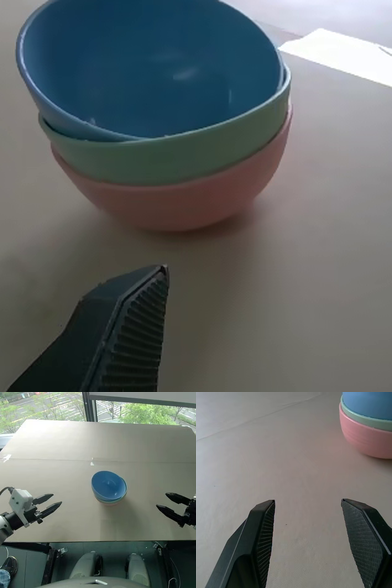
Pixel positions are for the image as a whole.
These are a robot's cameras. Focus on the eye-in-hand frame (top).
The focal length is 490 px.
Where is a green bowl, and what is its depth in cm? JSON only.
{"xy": [188, 149], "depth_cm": 21.2}
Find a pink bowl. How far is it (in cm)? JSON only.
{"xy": [179, 193], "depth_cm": 22.8}
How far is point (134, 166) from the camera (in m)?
0.216
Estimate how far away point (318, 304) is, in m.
0.233
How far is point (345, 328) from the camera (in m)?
0.223
